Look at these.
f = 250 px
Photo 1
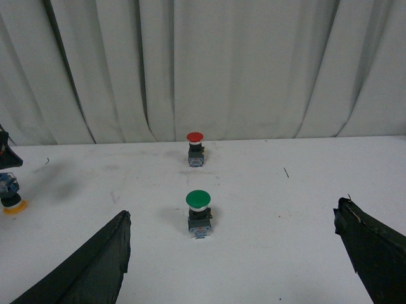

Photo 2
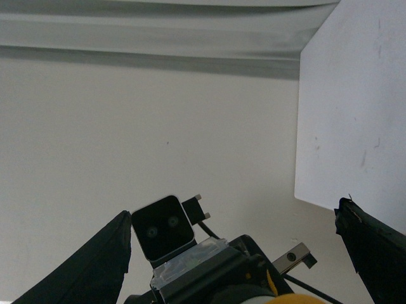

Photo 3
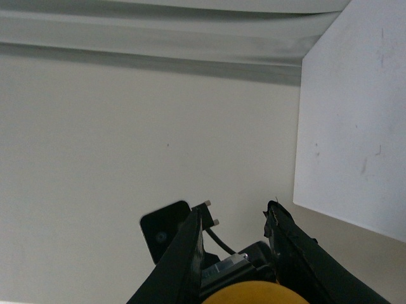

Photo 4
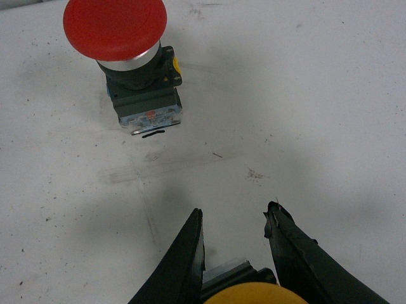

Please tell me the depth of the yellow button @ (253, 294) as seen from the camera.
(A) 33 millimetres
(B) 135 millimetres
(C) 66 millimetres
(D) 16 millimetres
C

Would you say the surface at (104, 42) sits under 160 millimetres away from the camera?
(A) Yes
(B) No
A

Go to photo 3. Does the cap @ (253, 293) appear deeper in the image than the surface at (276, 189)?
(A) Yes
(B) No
B

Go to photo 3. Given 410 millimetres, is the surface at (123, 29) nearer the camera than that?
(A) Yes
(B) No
B

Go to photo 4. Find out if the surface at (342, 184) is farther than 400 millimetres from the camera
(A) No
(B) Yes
A

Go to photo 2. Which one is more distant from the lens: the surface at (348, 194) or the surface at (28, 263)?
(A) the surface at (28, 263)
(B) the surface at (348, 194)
A

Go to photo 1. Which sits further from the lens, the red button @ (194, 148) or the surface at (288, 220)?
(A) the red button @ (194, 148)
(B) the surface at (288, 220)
A

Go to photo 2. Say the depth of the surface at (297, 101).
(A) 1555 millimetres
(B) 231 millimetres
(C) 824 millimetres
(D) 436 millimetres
C

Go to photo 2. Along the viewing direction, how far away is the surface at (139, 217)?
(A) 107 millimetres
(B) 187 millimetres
B

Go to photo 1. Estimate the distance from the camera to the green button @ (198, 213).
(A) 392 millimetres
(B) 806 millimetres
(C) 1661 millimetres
A

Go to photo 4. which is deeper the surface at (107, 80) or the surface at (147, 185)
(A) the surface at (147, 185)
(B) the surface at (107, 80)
A

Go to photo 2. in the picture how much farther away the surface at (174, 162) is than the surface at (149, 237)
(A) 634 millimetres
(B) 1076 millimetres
A

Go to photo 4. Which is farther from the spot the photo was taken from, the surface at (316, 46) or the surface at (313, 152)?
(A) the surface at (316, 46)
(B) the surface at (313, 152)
A

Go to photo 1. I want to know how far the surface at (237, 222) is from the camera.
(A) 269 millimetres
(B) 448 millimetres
B

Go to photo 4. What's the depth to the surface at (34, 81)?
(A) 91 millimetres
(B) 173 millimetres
B

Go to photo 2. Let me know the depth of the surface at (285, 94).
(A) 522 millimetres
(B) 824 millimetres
B

